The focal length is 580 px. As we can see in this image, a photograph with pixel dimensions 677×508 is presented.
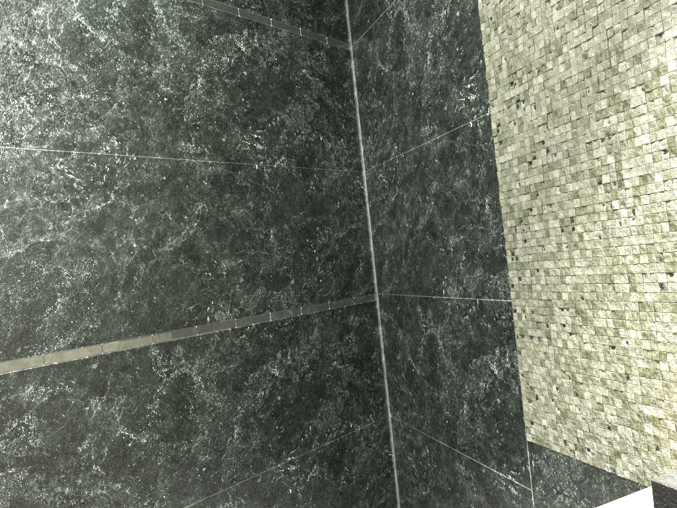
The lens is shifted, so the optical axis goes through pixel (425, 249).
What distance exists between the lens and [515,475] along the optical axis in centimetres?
174

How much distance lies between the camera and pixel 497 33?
161cm

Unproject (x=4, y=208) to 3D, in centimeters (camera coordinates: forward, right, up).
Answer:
(148, -108, 11)

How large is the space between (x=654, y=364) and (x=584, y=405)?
0.27m

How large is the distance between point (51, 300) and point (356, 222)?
48.3 inches

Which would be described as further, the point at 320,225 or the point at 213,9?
the point at 320,225

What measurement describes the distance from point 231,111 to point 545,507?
1652 millimetres

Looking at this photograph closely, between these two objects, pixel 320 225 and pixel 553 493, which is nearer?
pixel 553 493

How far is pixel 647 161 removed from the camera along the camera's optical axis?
1185 millimetres

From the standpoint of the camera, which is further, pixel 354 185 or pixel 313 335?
pixel 354 185

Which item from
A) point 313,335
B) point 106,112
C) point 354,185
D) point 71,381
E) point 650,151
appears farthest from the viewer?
point 354,185

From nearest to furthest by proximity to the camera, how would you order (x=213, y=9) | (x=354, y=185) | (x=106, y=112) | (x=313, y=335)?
1. (x=106, y=112)
2. (x=213, y=9)
3. (x=313, y=335)
4. (x=354, y=185)

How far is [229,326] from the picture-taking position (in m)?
1.98

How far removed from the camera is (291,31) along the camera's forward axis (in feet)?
7.61

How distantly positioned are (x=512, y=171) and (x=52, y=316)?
4.28 feet

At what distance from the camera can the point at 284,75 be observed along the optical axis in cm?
227

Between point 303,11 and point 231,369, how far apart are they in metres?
1.46

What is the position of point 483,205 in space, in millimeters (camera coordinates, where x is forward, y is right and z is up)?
(1754, 178, 134)

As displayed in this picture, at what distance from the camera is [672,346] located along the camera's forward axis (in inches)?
46.2

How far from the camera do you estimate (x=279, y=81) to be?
2.25m

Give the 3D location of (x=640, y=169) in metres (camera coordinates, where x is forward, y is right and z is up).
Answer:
(1.21, 0.45, 0.17)

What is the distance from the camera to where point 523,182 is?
156 centimetres

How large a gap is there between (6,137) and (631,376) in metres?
1.66
